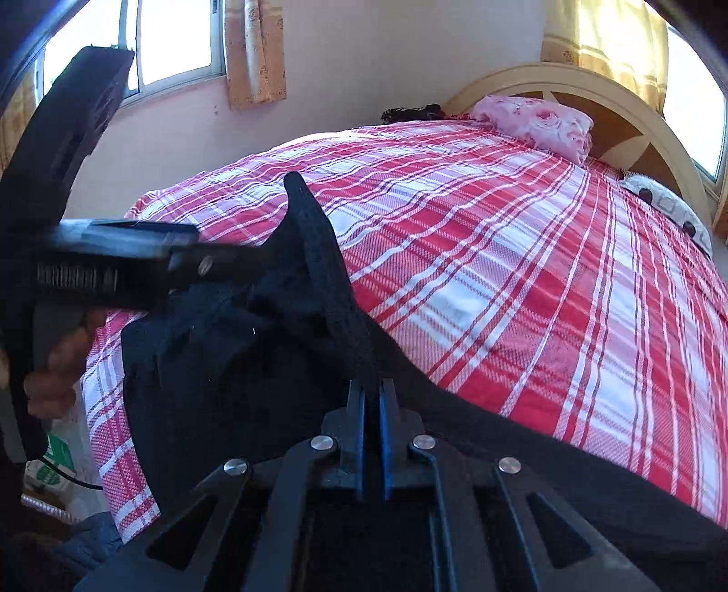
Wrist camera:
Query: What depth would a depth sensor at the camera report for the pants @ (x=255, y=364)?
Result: 162 mm
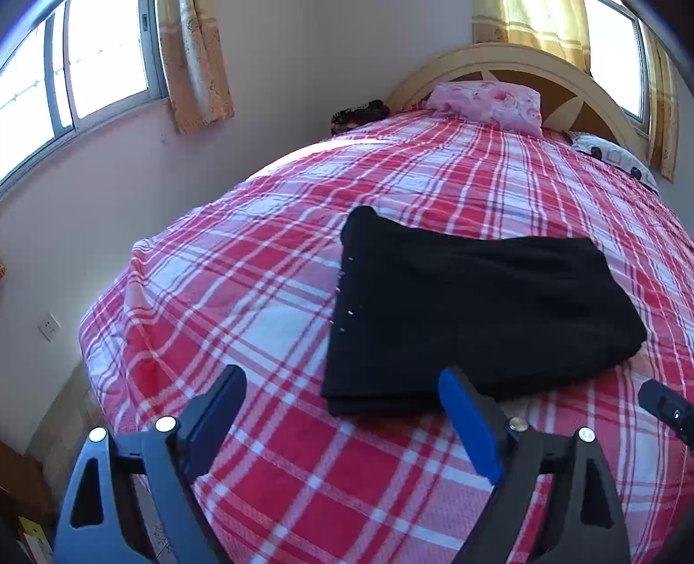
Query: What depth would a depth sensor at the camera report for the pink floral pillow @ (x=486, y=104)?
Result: 890 mm
